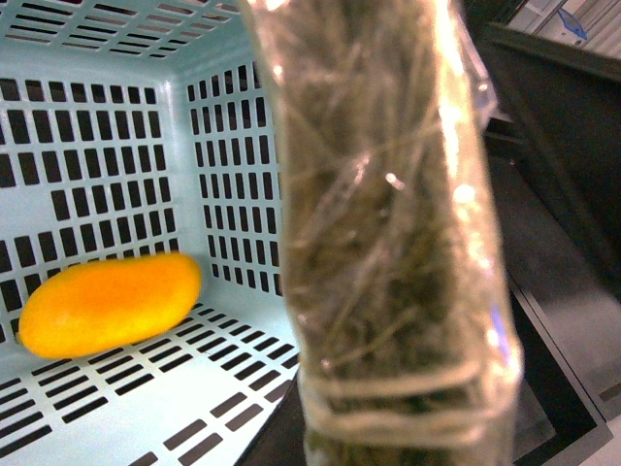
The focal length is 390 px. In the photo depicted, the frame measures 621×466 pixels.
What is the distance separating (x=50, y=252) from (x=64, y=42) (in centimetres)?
14.0

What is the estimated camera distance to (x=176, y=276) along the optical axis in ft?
0.99

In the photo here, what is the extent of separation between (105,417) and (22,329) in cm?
7.5

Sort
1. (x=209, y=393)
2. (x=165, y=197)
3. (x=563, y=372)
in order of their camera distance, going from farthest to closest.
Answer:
(x=563, y=372), (x=165, y=197), (x=209, y=393)

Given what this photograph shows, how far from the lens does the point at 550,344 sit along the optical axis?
2.201ft

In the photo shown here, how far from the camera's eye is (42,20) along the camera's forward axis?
8.31 inches

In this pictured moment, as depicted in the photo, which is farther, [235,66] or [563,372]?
[563,372]

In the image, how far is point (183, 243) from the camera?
349 millimetres

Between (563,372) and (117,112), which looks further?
(563,372)

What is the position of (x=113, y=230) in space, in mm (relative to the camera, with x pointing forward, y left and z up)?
(300, 154, 6)

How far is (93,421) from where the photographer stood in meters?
0.24

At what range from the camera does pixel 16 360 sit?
11.64 inches

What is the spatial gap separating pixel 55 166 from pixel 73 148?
0.02 meters

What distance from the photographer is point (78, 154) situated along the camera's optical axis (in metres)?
0.28

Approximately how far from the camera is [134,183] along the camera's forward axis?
1.041ft

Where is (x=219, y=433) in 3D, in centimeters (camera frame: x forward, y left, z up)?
(23.0, 5.4, -11.7)

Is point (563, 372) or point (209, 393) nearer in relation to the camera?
point (209, 393)

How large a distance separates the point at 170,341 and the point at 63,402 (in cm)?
7.7

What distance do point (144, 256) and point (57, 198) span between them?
0.232 feet

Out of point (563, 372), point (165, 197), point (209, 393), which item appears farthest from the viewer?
point (563, 372)

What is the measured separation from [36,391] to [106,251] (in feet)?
0.34

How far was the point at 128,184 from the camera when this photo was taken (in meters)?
0.31

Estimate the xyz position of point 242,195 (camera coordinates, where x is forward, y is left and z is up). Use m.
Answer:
(0.309, 0.054, 0.034)
